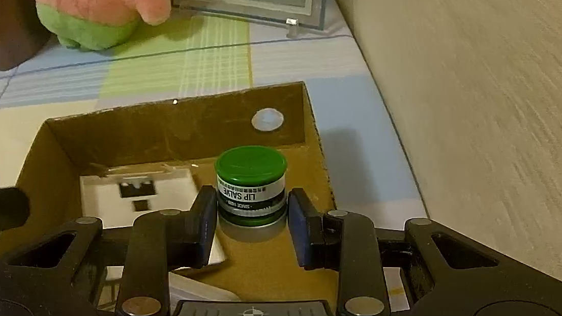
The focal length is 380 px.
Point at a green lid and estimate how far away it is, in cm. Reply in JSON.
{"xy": [243, 165], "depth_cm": 14.0}
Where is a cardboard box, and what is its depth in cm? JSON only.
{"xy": [186, 131], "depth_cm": 30.0}
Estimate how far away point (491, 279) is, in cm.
5.8
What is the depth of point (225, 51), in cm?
43.6
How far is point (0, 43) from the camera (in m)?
0.468
